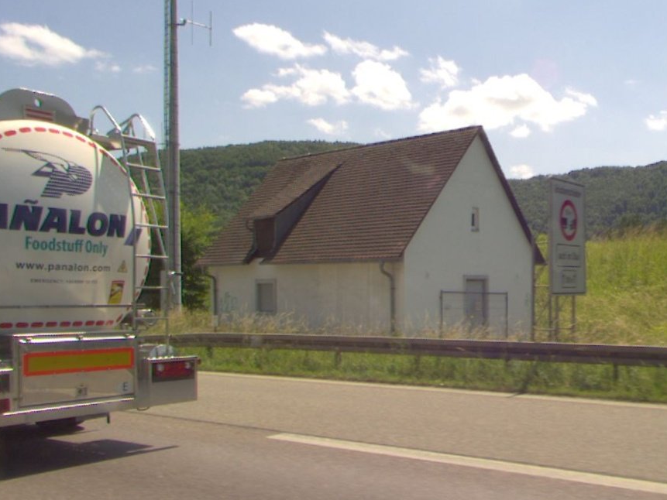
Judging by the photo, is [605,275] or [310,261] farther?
[605,275]

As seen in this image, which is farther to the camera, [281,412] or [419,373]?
[419,373]

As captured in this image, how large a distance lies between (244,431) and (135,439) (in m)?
1.13

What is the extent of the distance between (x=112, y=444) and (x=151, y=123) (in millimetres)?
3282

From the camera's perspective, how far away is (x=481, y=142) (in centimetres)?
2497

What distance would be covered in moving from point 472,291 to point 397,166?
15.9 ft

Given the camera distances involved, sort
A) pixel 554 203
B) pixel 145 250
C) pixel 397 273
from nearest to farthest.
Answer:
pixel 145 250 < pixel 554 203 < pixel 397 273

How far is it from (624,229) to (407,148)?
1082cm

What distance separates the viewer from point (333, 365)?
1520cm

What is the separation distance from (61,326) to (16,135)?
65.7 inches

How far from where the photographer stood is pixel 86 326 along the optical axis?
25.4ft

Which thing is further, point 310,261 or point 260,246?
point 260,246

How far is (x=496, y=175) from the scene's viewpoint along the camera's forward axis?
1001 inches

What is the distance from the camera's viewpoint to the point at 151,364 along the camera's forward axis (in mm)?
7697

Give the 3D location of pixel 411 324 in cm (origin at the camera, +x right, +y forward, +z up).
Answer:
(232, 2251, -213)

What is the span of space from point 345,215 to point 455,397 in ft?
48.7

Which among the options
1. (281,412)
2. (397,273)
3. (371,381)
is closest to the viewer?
(281,412)

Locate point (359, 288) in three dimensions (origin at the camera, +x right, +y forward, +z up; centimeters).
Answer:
(83, 2396, -115)

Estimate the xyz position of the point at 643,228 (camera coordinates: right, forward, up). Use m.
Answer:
(12.39, 28.96, 0.88)

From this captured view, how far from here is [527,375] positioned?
1222 centimetres

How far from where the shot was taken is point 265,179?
31.9 metres

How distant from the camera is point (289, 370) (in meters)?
15.7

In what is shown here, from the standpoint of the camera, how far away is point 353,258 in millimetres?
23404
